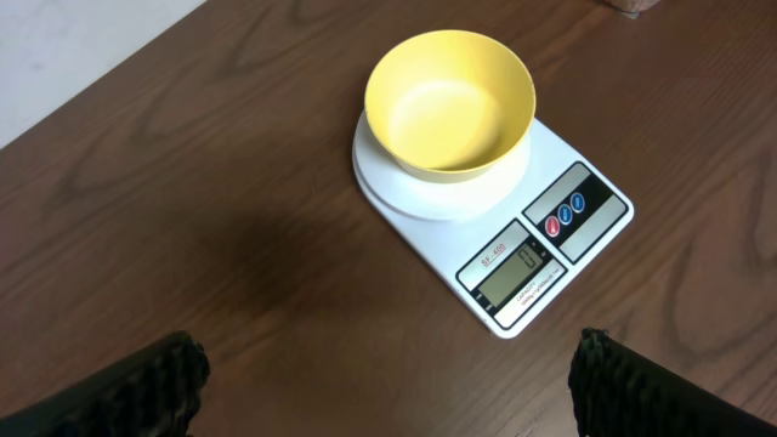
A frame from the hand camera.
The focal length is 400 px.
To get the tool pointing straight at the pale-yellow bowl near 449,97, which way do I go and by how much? Right 4.8 cm, up 1.9 cm
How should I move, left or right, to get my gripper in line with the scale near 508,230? Right
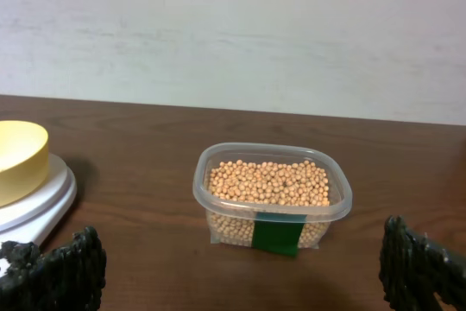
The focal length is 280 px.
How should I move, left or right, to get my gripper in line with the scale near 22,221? Left
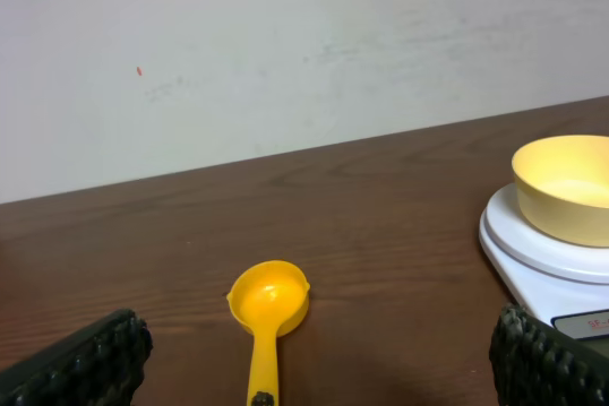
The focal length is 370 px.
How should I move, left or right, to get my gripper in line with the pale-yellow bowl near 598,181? Right
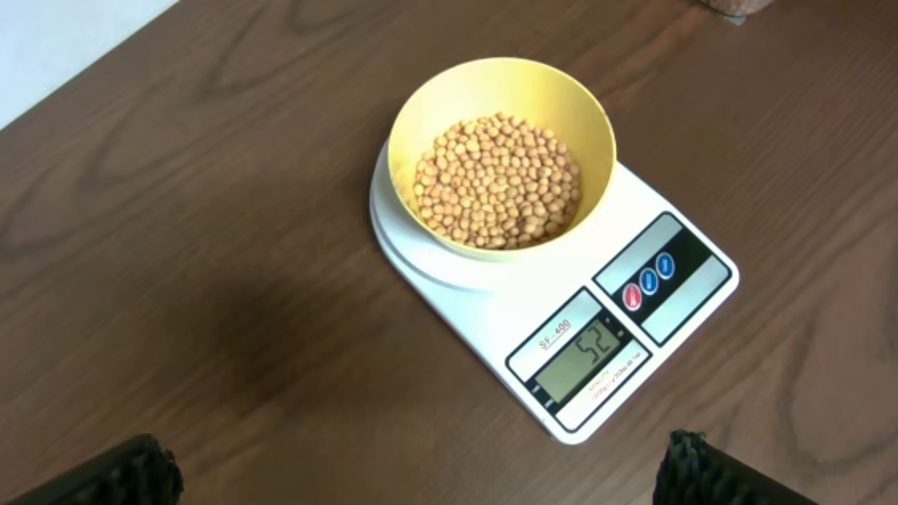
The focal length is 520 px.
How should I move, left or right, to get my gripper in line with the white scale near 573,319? Right
